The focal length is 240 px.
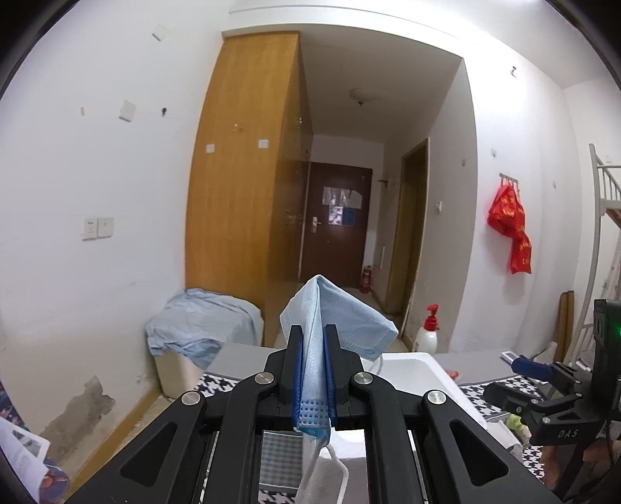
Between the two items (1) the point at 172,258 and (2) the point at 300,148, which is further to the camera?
(2) the point at 300,148

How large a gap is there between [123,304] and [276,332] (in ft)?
4.554

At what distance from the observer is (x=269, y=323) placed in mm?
1689

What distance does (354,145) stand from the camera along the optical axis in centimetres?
362.4

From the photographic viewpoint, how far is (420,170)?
2.376 meters

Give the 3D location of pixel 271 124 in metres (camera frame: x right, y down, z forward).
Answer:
(-0.254, -0.903, 1.271)

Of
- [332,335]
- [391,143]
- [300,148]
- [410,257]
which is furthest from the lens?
[391,143]

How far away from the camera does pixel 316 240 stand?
3.952 meters

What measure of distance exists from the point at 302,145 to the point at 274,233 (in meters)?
1.398

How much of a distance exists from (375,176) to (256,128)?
9.446 feet

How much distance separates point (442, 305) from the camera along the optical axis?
1584 millimetres

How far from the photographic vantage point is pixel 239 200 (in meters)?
1.376

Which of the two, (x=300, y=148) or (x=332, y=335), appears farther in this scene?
(x=300, y=148)

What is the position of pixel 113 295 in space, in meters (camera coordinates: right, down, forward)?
(-0.898, 0.117, 0.797)

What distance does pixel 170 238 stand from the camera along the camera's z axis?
1.251 metres

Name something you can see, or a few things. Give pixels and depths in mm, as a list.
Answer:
- blue face mask (311, 341): 105 mm

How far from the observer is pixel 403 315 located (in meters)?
2.649

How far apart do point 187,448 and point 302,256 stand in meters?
3.975
